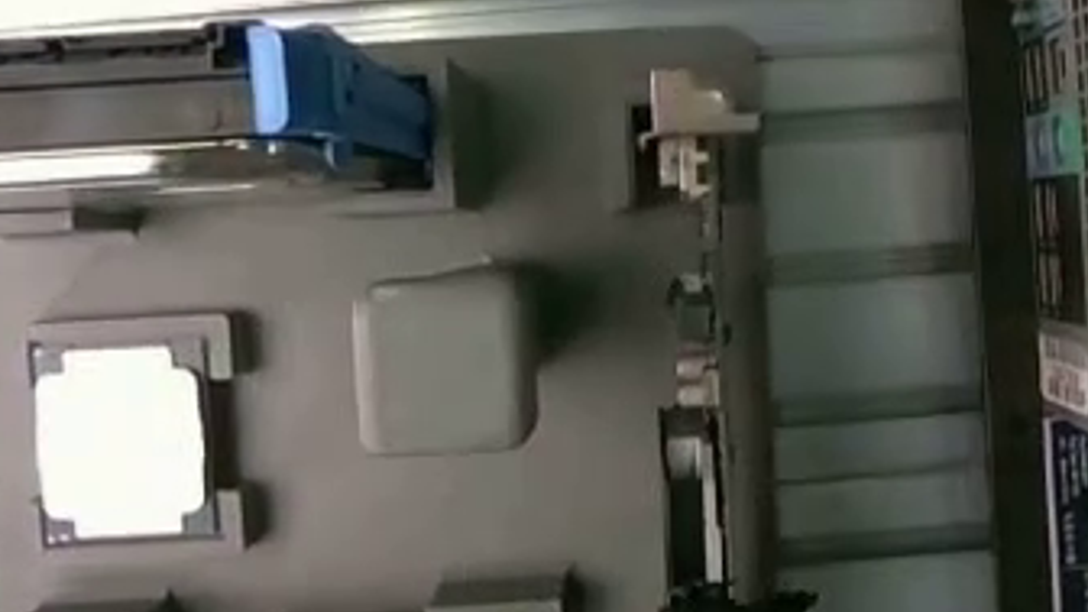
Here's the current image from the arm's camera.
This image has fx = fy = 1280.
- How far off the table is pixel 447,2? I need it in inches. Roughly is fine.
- It's 0 inches up.
